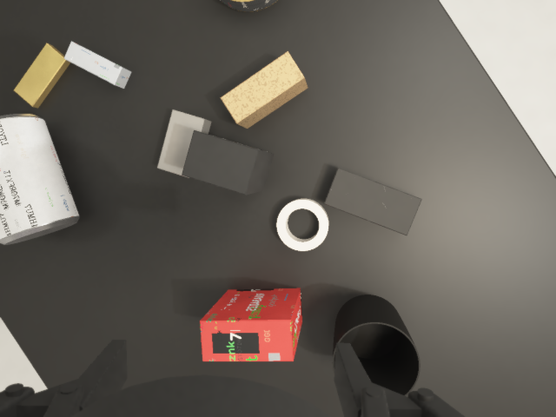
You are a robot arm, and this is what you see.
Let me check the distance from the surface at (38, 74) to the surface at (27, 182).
12.2cm

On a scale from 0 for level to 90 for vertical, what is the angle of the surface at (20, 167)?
38 degrees

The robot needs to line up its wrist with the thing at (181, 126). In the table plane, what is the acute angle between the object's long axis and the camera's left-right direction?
73 degrees

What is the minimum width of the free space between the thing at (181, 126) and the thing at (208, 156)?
1.4cm

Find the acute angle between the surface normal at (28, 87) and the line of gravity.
0 degrees

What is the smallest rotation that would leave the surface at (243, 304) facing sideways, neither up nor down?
0 degrees

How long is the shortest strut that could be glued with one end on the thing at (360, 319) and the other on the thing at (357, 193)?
6.6cm

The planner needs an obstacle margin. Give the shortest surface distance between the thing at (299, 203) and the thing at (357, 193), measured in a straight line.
0.5cm

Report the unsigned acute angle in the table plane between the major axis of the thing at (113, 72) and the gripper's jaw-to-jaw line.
26 degrees

